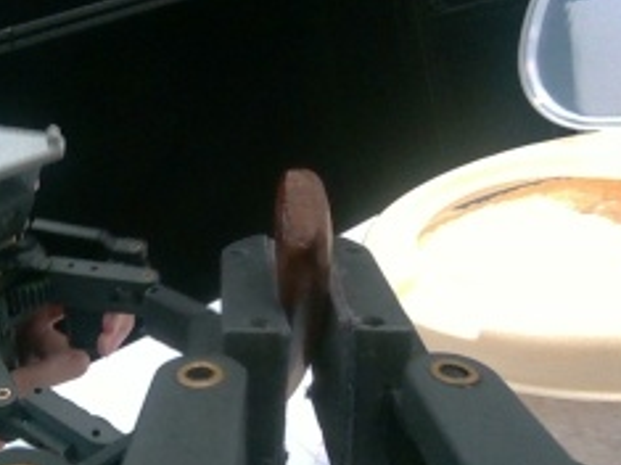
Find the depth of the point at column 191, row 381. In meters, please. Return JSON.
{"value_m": 0.068}

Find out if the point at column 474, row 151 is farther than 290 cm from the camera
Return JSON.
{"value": false}

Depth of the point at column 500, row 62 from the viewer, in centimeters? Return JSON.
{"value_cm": 151.1}

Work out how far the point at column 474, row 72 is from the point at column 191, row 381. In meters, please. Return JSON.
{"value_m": 1.599}

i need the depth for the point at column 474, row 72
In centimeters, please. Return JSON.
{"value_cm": 154.8}

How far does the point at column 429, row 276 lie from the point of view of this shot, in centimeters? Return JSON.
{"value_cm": 23.8}

